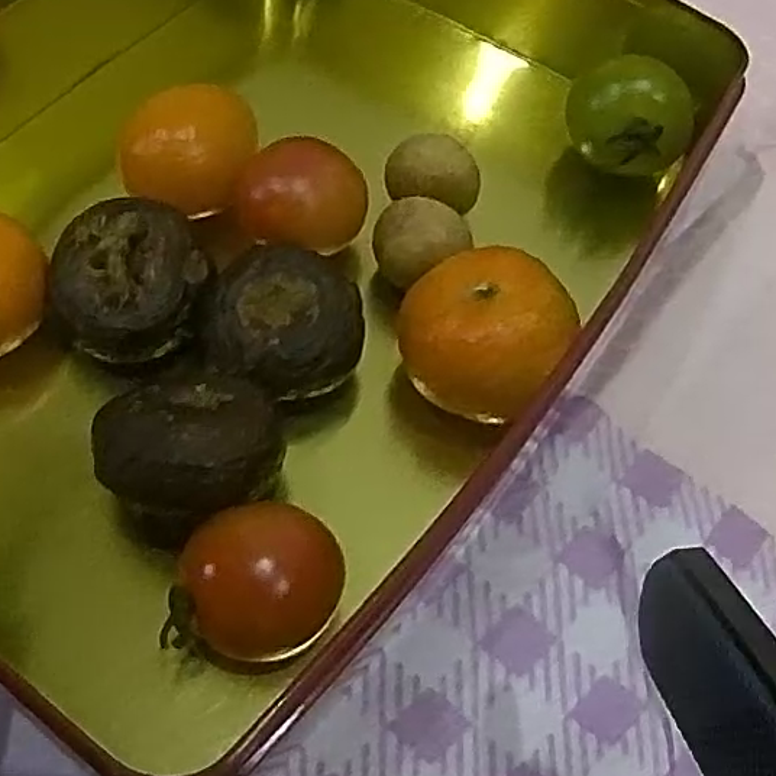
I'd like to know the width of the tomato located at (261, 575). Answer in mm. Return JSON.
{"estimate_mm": 31}

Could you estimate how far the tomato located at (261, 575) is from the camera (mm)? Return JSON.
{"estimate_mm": 157}

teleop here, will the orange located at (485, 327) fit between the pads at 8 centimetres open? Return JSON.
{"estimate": true}

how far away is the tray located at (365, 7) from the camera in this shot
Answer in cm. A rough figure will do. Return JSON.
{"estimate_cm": 29}

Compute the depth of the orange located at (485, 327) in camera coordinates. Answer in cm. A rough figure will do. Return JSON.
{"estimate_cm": 18}

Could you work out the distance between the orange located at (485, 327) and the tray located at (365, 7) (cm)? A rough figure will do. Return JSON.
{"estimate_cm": 15}

